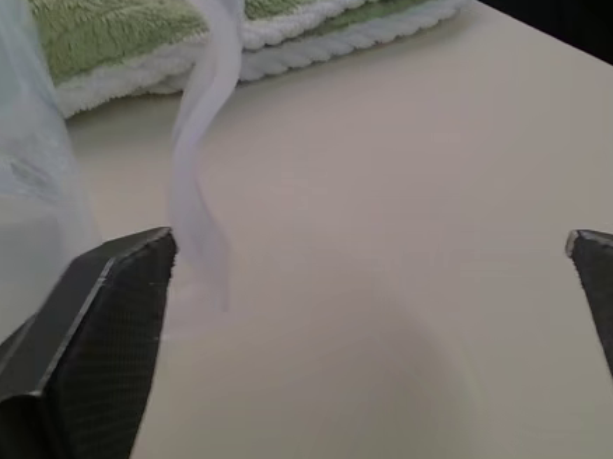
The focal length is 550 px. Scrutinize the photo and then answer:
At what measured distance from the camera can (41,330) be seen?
62 millimetres

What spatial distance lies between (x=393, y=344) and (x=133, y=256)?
0.267 feet

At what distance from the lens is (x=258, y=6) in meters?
0.202

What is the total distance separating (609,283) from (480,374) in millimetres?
55

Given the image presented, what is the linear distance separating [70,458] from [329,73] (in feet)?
0.575

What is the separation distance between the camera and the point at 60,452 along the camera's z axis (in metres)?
0.060

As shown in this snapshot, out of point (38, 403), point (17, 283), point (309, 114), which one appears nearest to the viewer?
point (38, 403)

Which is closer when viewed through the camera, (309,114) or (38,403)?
(38,403)

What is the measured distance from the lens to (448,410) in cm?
13.2

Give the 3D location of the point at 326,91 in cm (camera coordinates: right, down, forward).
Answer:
(0.7, -5.1, 20.3)

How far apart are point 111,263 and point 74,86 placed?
0.116 metres

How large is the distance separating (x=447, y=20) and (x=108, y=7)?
149 mm

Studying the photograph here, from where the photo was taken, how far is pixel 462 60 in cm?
22.9

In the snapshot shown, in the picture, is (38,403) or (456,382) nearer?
(38,403)

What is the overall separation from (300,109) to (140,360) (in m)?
0.131

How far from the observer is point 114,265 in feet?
0.242

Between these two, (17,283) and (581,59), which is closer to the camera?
(17,283)

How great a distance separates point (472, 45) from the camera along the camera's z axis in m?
0.237

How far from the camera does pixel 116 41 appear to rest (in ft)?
0.572

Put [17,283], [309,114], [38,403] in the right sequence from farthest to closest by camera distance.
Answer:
[309,114] > [17,283] > [38,403]

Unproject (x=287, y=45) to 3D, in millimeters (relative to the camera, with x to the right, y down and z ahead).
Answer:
(-7, -70, 207)

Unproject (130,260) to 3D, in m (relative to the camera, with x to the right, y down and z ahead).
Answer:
(-0.025, 0.004, 0.077)

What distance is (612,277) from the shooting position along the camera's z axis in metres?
0.091
